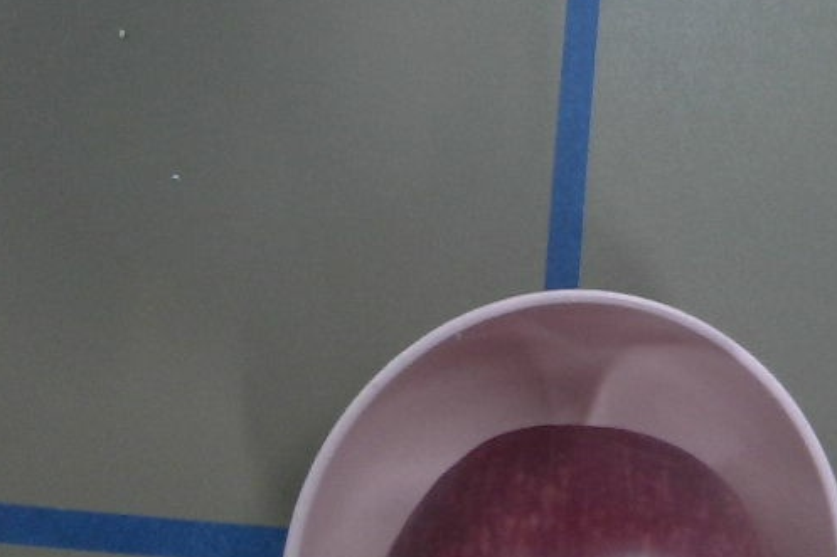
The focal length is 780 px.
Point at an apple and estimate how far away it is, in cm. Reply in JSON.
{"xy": [551, 510], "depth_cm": 15.2}
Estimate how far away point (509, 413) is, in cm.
20.6
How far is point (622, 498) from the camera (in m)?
0.154
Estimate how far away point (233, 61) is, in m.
0.224
